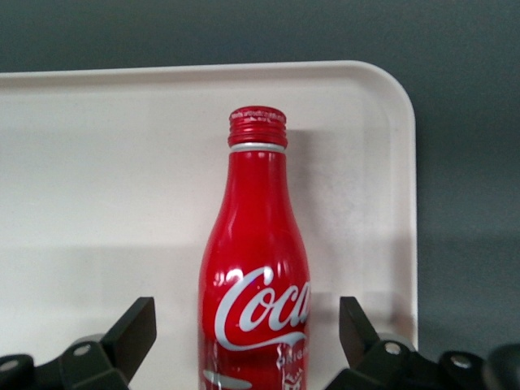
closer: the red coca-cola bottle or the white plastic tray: red coca-cola bottle
